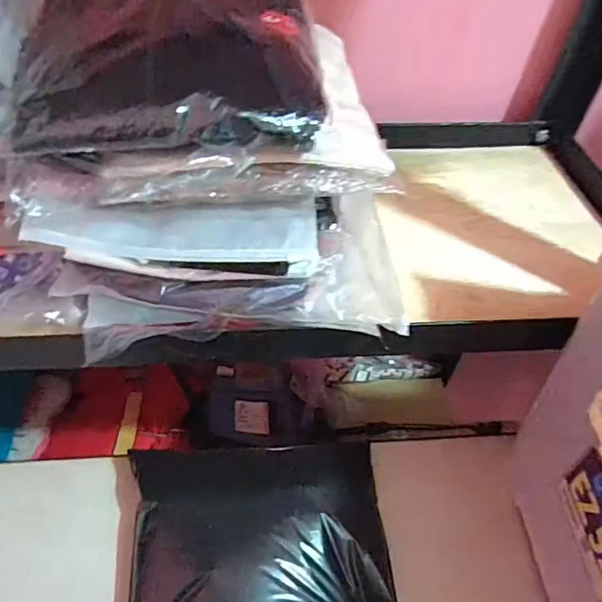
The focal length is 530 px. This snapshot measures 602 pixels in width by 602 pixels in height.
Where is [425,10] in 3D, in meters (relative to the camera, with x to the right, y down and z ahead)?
(0.162, -0.384, 0.754)

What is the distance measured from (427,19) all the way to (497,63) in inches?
4.72

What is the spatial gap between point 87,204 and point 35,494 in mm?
377

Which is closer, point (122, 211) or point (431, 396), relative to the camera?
point (122, 211)

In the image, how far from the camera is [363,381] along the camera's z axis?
47.82 inches

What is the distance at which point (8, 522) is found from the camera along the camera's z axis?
56.3 cm

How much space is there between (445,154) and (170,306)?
20.84 inches

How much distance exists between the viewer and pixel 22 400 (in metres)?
1.017

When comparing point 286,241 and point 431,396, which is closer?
point 286,241

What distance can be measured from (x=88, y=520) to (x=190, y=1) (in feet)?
1.792

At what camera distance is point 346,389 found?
120.8 centimetres

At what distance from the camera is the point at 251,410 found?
116.5cm

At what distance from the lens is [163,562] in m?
0.505

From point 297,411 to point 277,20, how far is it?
2.878 feet

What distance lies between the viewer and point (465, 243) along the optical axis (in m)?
0.670

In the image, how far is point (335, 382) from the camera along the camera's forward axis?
1.205 meters

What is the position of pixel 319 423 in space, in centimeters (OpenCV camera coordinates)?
(3.9, 27.9, 119.0)

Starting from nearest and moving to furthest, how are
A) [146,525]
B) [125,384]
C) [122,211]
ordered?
[122,211] → [146,525] → [125,384]

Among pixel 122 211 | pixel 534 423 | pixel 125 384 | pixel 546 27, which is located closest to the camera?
pixel 122 211

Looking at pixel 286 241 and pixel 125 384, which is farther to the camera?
pixel 125 384

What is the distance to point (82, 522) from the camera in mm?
585

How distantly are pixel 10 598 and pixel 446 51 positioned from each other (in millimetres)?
879

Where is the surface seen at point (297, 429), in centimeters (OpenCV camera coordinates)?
(-1.0, 29.0, 117.2)
